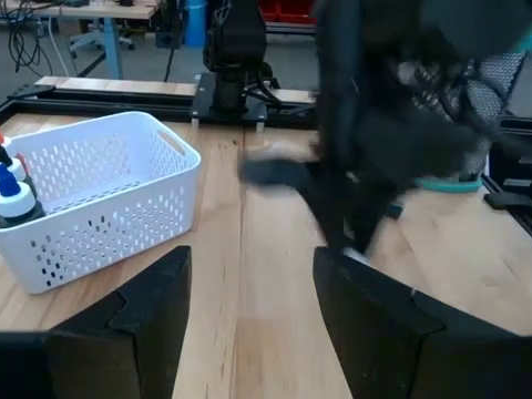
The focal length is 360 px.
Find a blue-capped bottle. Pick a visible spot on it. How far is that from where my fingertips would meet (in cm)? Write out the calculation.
Where the fingertips would meet: at (255, 265), depth ≈ 11.0 cm
Blue-capped bottle: at (18, 206), depth ≈ 26.5 cm
Forward = object depth - fingertip depth = 26.5 - 11.0 = 15.5 cm
Right of the fingertips ≈ -16.2 cm
Down from the fingertips ≈ -1.6 cm
Straight-line distance = √(forward² + right² + down²) = √(15.5² + (-16.2)² + (-1.6)²) = 22.5 cm
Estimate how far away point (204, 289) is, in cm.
32.8
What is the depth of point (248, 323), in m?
0.30
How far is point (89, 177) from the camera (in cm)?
42.8
